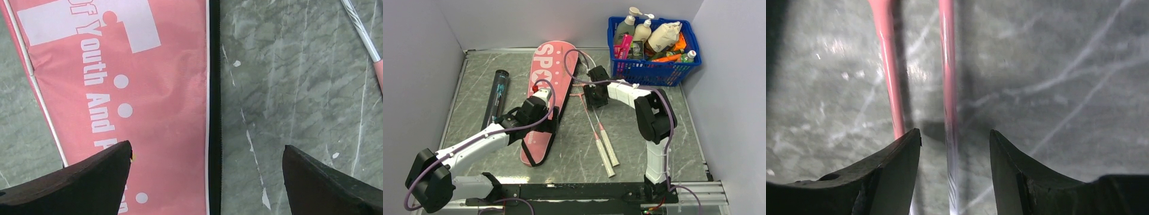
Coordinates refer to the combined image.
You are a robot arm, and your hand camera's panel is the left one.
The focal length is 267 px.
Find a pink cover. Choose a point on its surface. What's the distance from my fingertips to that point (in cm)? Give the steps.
Where the fingertips would meet: pixel (206, 149), depth: about 14.9 cm
Pink cover: pixel (129, 88), depth: about 22.2 cm
Forward = object depth - fingertip depth = 22.2 - 14.9 = 7.3 cm
Right of the fingertips: about -6.7 cm
Down from the fingertips: about -4.2 cm
Total distance = sqrt(forward^2 + right^2 + down^2) = sqrt(7.3^2 + (-6.7)^2 + (-4.2)^2) = 10.8 cm
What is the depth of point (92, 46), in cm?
21.5
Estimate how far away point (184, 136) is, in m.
0.233
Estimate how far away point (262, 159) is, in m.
0.268
